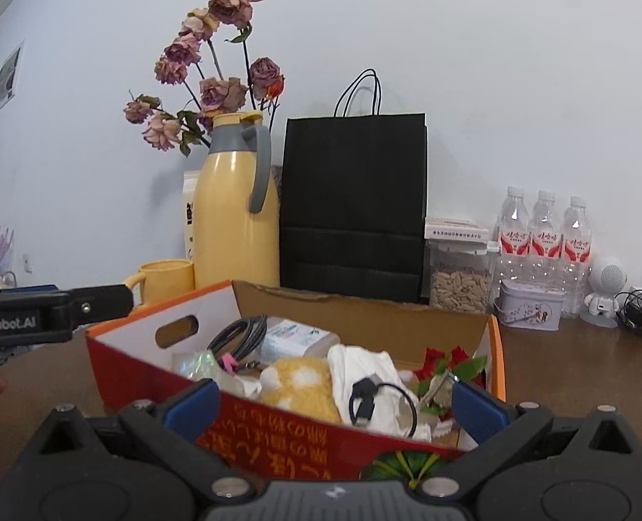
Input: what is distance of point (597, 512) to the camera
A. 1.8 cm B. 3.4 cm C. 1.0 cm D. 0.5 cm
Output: B
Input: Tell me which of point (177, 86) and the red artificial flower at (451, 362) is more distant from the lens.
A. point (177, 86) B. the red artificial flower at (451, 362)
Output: A
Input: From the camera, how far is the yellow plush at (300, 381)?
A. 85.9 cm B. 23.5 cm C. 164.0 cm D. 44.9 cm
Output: B
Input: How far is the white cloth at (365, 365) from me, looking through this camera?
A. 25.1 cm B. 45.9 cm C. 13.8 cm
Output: A
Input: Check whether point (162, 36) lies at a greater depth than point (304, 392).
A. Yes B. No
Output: A
